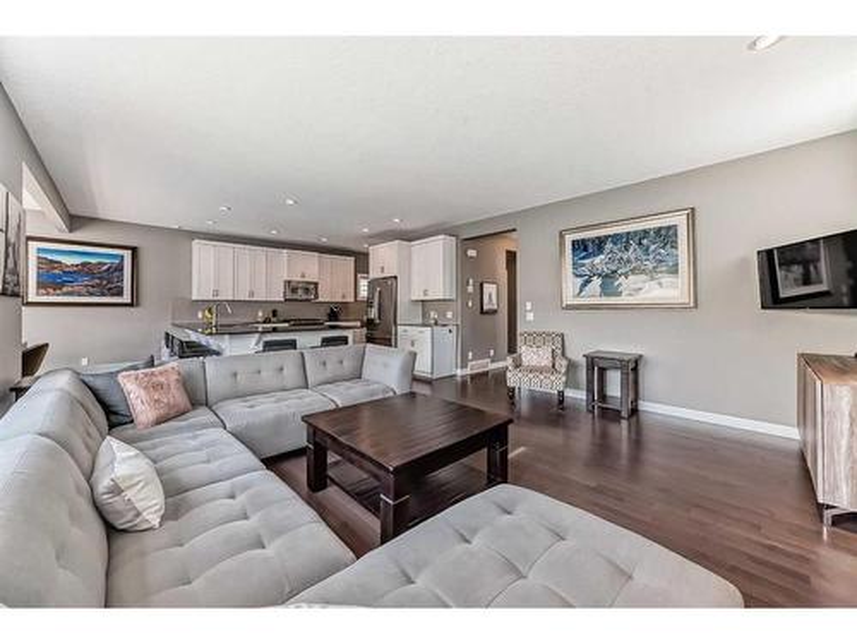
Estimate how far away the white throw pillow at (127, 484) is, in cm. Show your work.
Edge pixels: (118, 439), (119, 530)
True span: about 31.9 cm
Span in the image = sqrt((119 - 118)^2 + (530 - 439)^2) = 91 px
Focal length: about 350 px
Distance = focal length * true span / span in the image = 350 * 31.9 / 91 = 122.7 cm
